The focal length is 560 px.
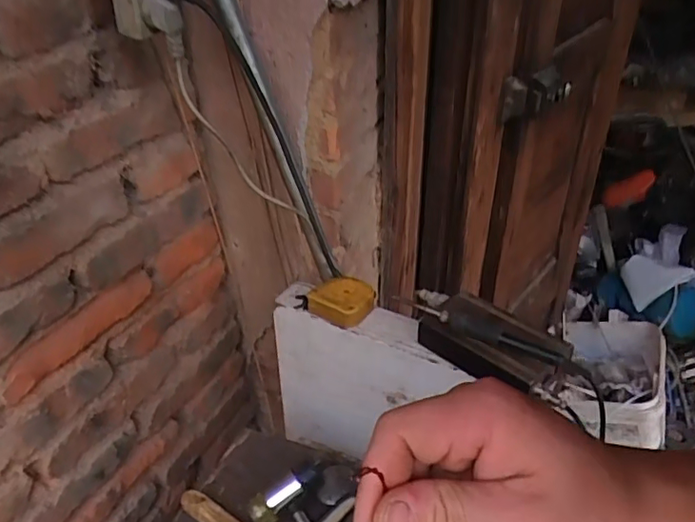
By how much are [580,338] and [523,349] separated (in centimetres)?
71.2

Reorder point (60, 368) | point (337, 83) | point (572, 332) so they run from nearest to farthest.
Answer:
point (60, 368) < point (337, 83) < point (572, 332)

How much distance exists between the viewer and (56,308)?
619mm

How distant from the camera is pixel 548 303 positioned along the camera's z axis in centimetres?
146.2

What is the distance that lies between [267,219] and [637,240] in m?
1.340

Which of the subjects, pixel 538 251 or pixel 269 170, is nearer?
pixel 269 170

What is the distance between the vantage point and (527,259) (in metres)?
1.234

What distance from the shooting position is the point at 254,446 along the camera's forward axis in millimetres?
676

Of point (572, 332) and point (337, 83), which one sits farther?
point (572, 332)

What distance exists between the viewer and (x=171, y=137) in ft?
2.383

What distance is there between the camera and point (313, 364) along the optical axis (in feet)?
2.480

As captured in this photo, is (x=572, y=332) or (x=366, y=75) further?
(x=572, y=332)

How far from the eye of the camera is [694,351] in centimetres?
159.0

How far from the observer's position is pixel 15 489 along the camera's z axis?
62.9 cm

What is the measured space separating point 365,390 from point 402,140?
43.3 cm

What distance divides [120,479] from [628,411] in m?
0.846

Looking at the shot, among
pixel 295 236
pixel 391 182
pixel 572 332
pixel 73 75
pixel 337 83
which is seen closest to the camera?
pixel 73 75

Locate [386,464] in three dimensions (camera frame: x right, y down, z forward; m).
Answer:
(0.015, 0.078, 0.213)

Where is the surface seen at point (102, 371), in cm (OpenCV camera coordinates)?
(-31.2, 14.0, 70.9)

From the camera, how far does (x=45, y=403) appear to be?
0.639m

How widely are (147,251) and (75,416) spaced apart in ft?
0.723

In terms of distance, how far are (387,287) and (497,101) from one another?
0.374 m

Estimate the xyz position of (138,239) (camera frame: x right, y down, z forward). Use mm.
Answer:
(-268, -27, 713)
